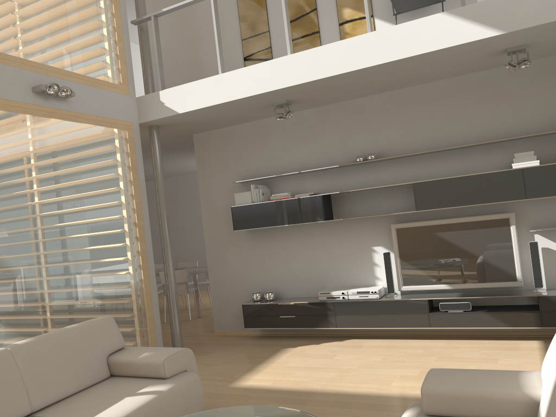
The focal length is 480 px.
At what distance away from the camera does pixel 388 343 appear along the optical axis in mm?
5074

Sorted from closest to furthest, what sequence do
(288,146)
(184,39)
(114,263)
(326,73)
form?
(326,73) → (114,263) → (288,146) → (184,39)

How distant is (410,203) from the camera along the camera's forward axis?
526 centimetres

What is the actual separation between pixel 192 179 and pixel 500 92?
7594mm

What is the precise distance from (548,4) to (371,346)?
11.4 feet

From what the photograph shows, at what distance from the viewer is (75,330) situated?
3438 mm

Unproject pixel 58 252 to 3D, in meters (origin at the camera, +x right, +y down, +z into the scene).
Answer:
(-1.97, 0.40, 4.34)

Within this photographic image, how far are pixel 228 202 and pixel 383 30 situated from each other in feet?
9.76

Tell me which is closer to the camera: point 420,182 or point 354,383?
point 354,383

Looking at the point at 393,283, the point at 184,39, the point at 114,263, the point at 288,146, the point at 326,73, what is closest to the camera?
the point at 326,73

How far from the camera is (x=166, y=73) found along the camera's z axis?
6654mm

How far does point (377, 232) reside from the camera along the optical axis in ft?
17.8

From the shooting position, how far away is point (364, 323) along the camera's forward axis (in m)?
5.22

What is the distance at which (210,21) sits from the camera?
6.31 m

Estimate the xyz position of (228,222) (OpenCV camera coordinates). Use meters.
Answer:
(-0.64, 0.18, 6.28)

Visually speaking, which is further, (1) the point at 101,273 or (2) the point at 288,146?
(2) the point at 288,146

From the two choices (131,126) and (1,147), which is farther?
(131,126)

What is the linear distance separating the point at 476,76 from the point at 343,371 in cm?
323

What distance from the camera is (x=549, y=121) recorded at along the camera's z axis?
466 cm

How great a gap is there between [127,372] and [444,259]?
10.8 ft

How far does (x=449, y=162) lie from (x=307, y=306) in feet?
7.29

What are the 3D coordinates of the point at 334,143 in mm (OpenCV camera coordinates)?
(662, -764, 5621)

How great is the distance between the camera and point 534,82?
4709 mm
